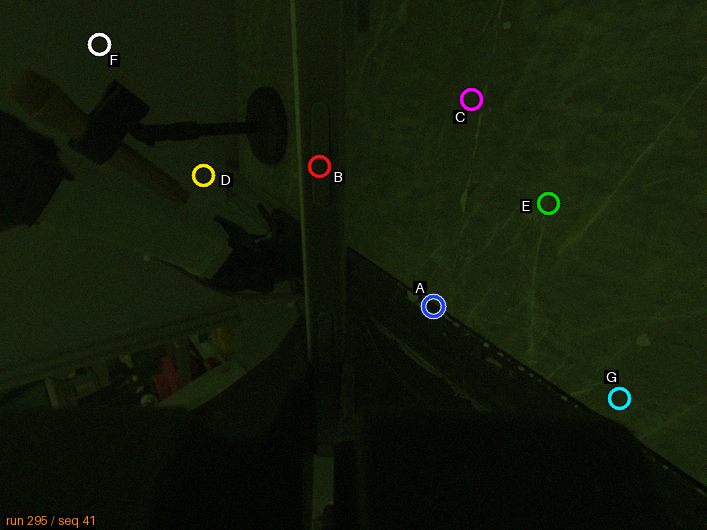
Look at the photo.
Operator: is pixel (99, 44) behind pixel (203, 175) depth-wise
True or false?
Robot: false
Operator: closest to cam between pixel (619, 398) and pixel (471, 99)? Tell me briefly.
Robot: Depth-wise, of pixel (619, 398) and pixel (471, 99), the nearer is pixel (619, 398).
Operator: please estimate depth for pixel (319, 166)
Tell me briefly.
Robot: In camera coordinates, pixel (319, 166) has a depth of 90mm.
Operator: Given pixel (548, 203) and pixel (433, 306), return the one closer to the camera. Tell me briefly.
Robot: From the camera's viewpoint, the closer of pixel (548, 203) and pixel (433, 306) is pixel (548, 203).
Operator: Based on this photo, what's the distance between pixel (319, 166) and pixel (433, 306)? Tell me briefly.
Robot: The segment joining pixel (319, 166) and pixel (433, 306) has a length of 407mm.
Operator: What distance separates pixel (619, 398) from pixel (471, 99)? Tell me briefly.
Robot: Pixel (471, 99) lies at a distance from pixel (619, 398) of about 255mm.
